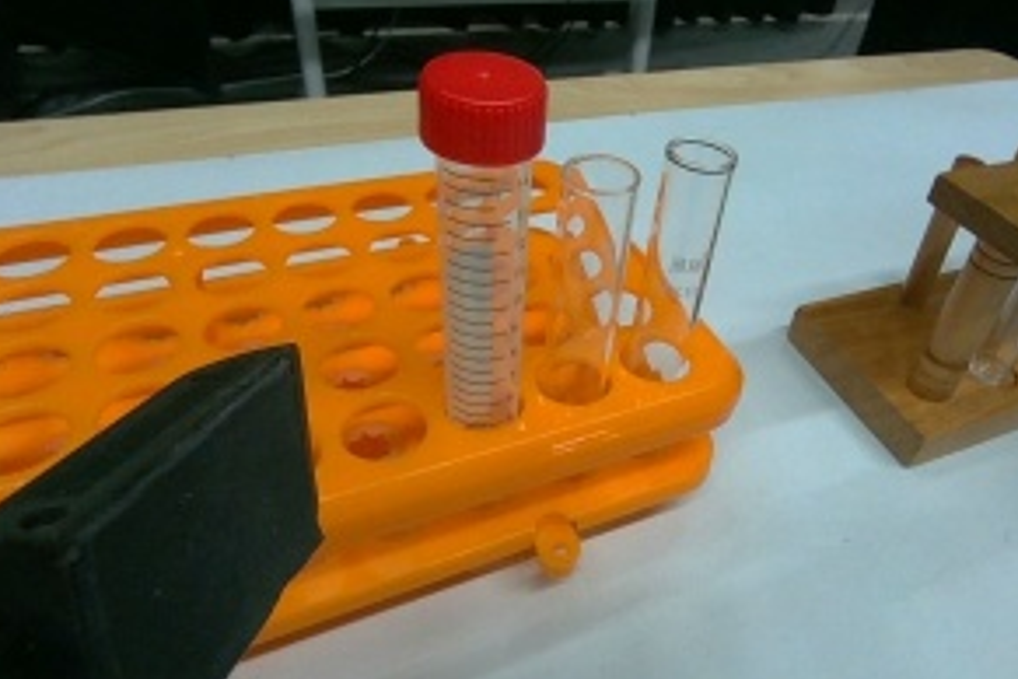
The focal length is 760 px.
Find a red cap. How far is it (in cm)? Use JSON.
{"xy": [481, 92], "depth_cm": 11.9}
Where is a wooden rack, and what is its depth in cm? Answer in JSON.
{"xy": [886, 337], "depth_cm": 26.3}
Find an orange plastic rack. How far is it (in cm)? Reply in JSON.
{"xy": [43, 320], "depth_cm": 17.9}
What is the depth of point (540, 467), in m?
0.17
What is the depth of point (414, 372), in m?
0.18
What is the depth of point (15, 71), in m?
1.54
